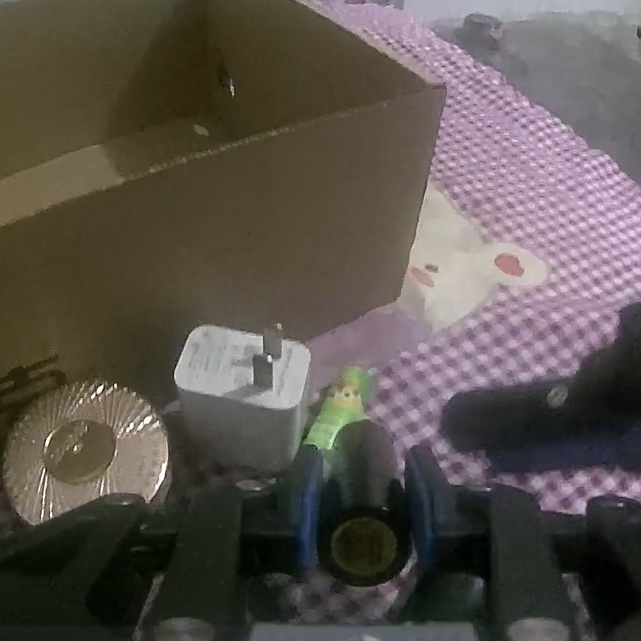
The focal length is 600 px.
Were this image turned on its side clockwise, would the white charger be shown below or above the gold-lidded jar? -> Below
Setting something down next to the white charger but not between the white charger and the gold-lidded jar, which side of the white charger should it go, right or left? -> Right
